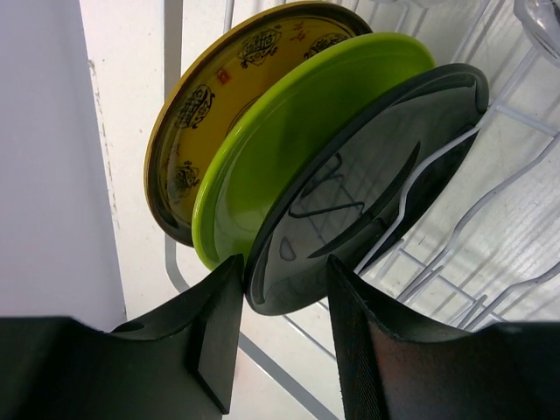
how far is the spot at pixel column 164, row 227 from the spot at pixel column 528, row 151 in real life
20 centimeters.
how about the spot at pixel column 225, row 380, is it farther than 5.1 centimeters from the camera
Yes.
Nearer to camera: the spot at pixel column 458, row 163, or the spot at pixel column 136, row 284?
The spot at pixel column 458, row 163.
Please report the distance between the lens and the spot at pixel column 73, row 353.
4 centimeters.
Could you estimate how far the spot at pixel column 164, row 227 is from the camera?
17 centimeters.
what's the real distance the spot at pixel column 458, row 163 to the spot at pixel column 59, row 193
56 centimeters.
